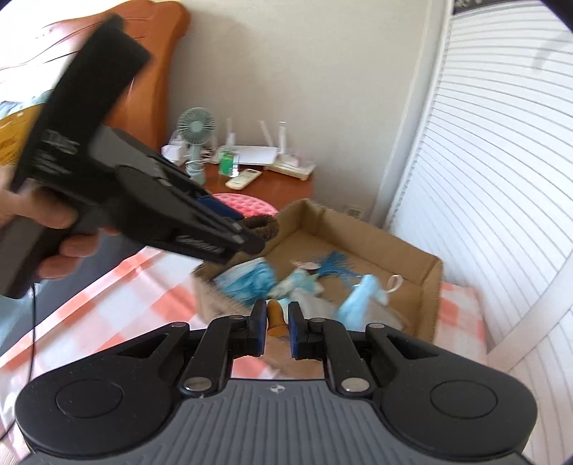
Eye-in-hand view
pixel of the blue tassel: (335, 267)
camera-nearest of the pink-and-white checked sheet seen at (118, 297) and the point at (286, 257): the pink-and-white checked sheet seen at (118, 297)
the point at (289, 50) depth (from camera): 0.716 meters
scrunchie in frame: 1
measured depth of the point at (273, 194): 0.723 meters
